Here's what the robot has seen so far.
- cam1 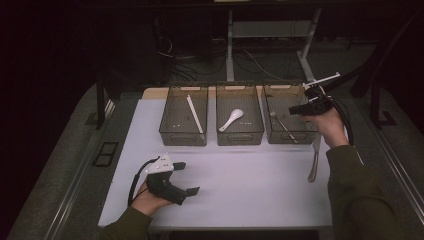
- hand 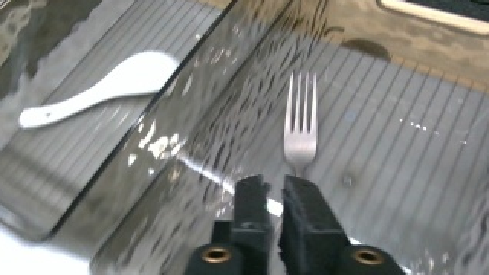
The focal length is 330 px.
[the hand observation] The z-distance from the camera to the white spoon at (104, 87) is 27.0 cm.
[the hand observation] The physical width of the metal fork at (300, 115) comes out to 2.3 cm.
